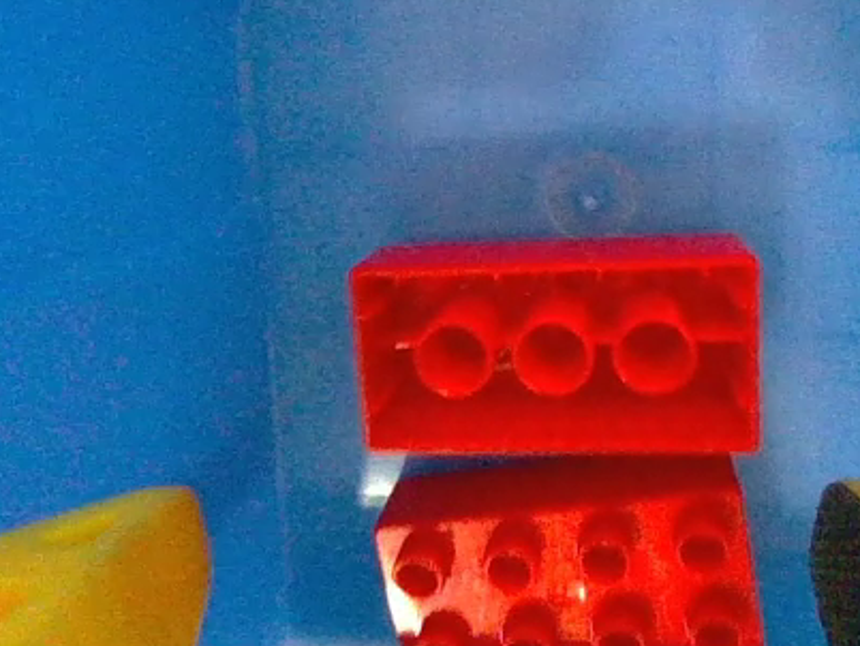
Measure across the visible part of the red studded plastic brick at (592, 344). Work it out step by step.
Real size ≈ 6.4 cm
Edges: (358, 344), (756, 344)
Apparent size = 756 − 358 = 398 px
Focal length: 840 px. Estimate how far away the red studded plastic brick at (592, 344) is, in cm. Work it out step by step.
Distance from the camera = focal length × real size ÷ apparent size = 840 × 6.4 ÷ 398 = 13.5 cm
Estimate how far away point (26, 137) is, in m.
0.099
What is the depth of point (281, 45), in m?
0.154
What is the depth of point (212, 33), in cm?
14.3
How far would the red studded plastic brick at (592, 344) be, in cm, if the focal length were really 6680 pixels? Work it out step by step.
Distance from the camera = focal length × real size ÷ apparent size = 6680 × 6.4 ÷ 398 = 107.4 cm
